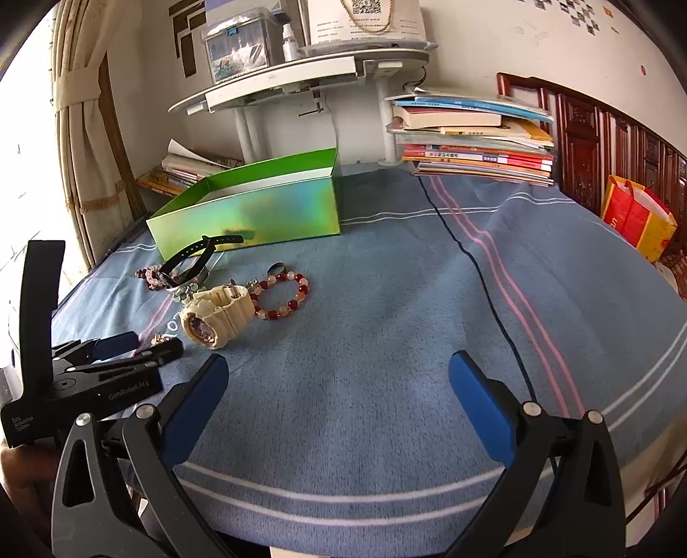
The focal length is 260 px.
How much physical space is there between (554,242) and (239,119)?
0.67 m

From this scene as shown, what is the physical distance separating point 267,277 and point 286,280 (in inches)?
0.89

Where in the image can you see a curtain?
(86, 128)

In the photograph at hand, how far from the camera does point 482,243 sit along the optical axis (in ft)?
0.83

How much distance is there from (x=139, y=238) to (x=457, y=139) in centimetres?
67.4

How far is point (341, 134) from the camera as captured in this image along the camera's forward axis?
0.61m

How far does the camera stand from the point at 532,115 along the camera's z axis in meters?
0.29

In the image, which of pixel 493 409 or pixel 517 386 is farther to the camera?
pixel 517 386

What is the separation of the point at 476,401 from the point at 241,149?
0.69 meters

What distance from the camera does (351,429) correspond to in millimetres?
132

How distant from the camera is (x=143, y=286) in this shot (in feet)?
0.97

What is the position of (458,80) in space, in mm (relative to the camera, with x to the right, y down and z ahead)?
(300, -501, 476)

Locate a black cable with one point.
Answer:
(481, 276)

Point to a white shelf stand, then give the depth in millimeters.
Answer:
[309, 73], 300 millimeters

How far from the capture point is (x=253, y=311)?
20.7 cm

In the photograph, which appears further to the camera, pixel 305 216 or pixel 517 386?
pixel 305 216

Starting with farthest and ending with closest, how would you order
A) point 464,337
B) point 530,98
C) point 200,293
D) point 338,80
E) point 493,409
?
point 530,98 > point 338,80 > point 200,293 > point 464,337 > point 493,409

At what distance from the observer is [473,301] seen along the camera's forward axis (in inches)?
7.68

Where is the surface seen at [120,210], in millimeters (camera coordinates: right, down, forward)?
(-528, -166, 459)

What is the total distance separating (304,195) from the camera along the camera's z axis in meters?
0.28
